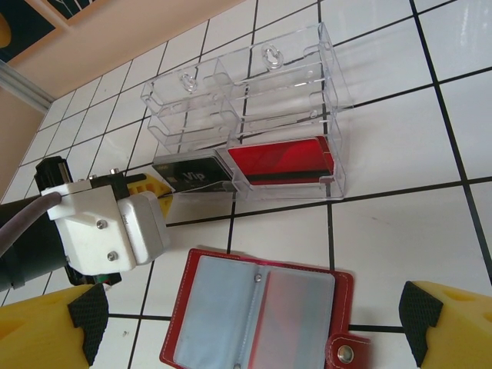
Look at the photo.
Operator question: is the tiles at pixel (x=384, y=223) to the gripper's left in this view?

No.

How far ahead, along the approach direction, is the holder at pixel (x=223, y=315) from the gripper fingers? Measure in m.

I'd say 0.113 m.

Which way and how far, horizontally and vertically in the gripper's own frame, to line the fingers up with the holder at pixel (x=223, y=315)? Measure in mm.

It's 22 mm left and 139 mm down.

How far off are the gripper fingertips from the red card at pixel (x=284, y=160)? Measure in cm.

Approximately 18.2 cm.

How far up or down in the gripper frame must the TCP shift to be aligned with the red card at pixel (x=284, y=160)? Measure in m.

You'd move 0.023 m down.

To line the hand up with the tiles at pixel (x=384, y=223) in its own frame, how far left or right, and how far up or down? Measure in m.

Shift 0.105 m right and 0.056 m down.

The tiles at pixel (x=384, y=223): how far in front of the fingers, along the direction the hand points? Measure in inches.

I'd say 5.1 in.

